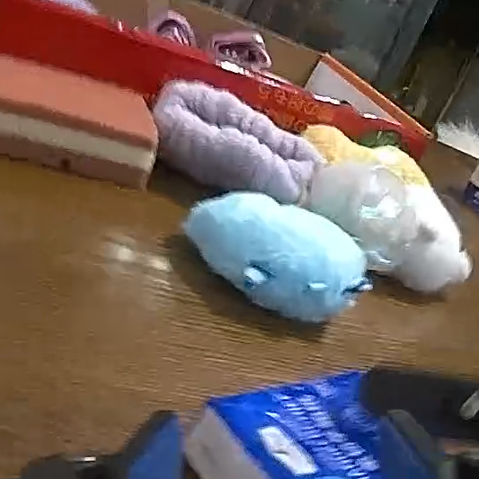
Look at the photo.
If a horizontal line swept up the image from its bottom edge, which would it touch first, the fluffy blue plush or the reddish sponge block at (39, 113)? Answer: The fluffy blue plush.
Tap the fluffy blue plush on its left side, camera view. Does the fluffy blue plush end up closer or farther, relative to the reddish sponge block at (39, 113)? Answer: Farther.
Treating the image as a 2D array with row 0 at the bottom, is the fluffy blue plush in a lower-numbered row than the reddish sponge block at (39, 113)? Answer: Yes.
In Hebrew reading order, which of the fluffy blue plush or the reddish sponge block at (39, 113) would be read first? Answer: The fluffy blue plush.
